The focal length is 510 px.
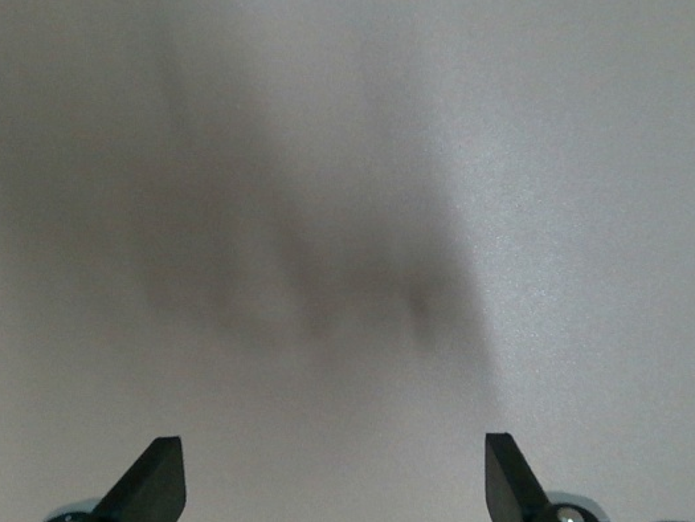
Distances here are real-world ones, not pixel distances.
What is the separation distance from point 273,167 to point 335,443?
135 mm

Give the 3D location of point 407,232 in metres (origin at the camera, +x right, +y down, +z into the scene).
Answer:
(0.028, -0.013, 0.236)

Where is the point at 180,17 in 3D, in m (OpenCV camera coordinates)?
(-0.078, -0.114, 0.242)

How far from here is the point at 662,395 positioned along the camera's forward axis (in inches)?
8.93

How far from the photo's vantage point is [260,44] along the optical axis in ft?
0.780

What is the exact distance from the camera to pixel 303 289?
24.5 cm

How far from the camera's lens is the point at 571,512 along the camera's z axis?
103 mm

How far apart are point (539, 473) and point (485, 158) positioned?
0.491 feet

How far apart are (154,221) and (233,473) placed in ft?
0.427

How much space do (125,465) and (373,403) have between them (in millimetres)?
133

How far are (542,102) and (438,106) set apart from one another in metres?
0.046

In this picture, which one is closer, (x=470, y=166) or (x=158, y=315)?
(x=470, y=166)

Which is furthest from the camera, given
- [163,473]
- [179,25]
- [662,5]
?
[179,25]

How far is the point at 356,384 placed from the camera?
245mm

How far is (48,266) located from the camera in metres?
0.261

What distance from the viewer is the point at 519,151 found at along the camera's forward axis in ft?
0.743

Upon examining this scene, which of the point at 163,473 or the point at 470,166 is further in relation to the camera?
the point at 470,166

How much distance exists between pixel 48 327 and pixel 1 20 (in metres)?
0.152

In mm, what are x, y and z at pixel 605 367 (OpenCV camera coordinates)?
(118, 49, 229)

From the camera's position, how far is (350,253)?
24.1cm

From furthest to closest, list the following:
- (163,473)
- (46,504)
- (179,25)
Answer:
(46,504), (179,25), (163,473)

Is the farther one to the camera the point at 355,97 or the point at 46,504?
the point at 46,504

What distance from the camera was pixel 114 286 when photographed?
0.844 ft
